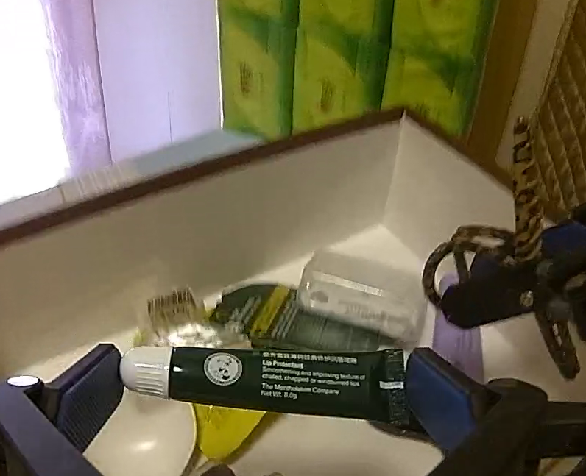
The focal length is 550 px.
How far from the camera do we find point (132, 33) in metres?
1.030

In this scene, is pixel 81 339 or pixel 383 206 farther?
pixel 383 206

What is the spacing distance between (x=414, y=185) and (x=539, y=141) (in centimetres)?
56.9

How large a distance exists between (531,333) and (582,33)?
61.4 centimetres

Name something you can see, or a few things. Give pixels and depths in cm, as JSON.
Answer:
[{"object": "lip-balm tube", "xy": [269, 379], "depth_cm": 14.6}, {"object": "box", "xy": [159, 232], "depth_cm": 32.9}]

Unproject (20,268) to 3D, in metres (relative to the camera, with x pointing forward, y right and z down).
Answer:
(0.281, -0.152, 0.018)

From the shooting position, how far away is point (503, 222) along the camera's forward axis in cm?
35.5

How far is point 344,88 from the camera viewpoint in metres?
0.497

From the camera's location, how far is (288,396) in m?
0.145

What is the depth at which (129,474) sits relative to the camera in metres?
0.282

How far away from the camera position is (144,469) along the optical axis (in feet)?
0.930

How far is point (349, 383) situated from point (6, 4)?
1.241 metres

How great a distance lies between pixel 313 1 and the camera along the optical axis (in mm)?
452

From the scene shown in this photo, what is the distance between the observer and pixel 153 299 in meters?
0.335

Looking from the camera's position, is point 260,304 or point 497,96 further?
point 497,96

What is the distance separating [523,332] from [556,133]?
1.958ft

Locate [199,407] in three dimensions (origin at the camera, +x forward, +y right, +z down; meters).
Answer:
(0.309, -0.054, 0.100)

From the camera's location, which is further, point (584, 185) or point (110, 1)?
point (110, 1)
